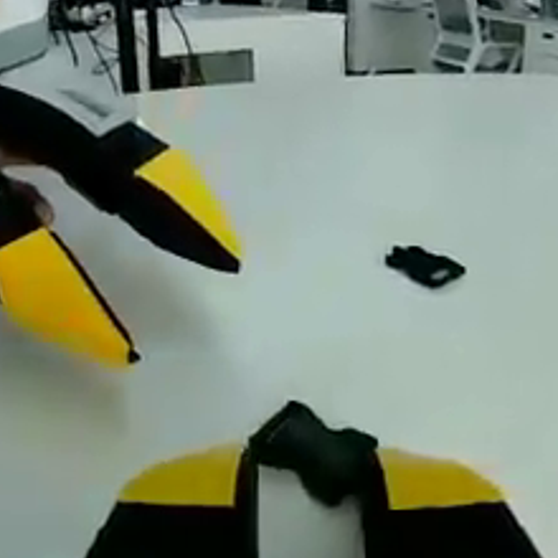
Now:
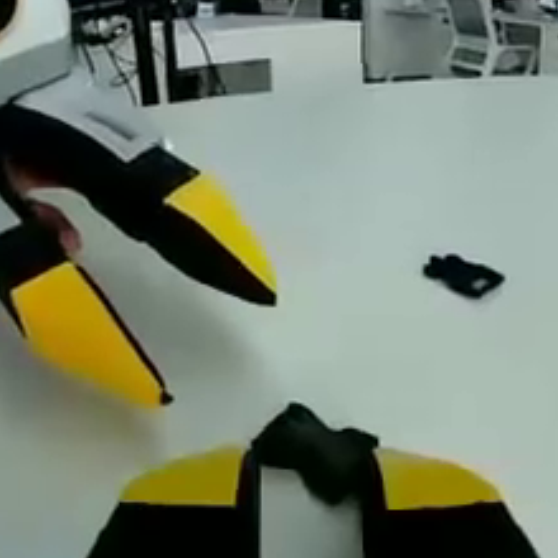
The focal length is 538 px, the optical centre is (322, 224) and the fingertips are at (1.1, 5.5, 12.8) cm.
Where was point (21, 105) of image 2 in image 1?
out of view
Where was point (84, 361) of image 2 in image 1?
[58, 325]
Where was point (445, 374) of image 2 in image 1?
[409, 360]
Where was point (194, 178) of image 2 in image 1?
[163, 152]
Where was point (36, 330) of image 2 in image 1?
[11, 296]
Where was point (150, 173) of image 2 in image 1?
[122, 148]
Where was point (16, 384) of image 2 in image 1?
out of view
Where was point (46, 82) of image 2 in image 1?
[24, 61]
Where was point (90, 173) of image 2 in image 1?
[64, 150]
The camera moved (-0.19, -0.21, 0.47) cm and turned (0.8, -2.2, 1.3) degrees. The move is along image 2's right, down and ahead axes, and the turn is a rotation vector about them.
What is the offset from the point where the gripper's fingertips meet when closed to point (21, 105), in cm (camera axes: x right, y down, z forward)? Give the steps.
Match in image 1: out of view, so can't triangulate
Depth by eye ≈ 17.9 cm
Right of the camera ≈ -11.5 cm
Down from the camera ≈ -4.6 cm
Offset = (right, down, depth) - fingertips = (-11.5, -4.6, 17.9) - (1.1, 5.5, 12.8) = (-12.6, -10.1, 5.1) cm
Between the fingers? no
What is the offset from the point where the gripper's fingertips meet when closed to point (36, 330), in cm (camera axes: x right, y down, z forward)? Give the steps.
Match in image 1: (11, 296)
Lens distortion: too large to triangulate
Depth by eye ≈ 13.6 cm
Right of the camera ≈ -8.2 cm
Down from the camera ≈ 3.1 cm
Offset = (right, down, depth) - fingertips = (-8.2, 3.1, 13.6) - (1.1, 5.5, 12.8) = (-9.3, -2.4, 0.8) cm
Between the fingers? no
